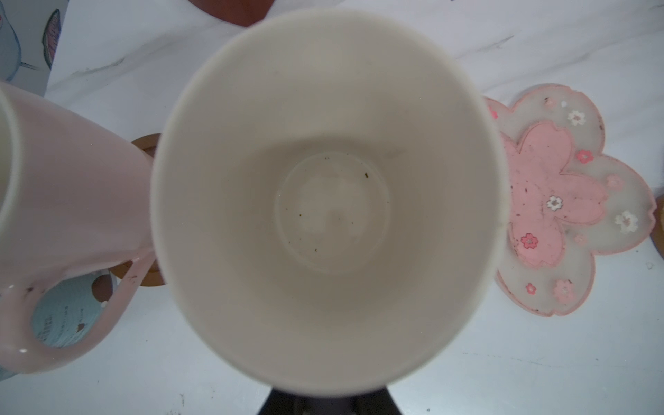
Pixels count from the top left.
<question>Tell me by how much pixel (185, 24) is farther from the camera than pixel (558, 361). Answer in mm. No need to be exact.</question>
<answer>~52 mm</answer>
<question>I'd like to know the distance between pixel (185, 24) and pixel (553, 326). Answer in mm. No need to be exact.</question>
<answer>~365 mm</answer>
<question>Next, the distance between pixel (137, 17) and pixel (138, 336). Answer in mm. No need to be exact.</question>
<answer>~259 mm</answer>
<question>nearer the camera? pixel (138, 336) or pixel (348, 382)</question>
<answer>pixel (348, 382)</answer>
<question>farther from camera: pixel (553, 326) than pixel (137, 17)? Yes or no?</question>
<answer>no</answer>
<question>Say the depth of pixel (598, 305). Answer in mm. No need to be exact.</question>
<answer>~157 mm</answer>
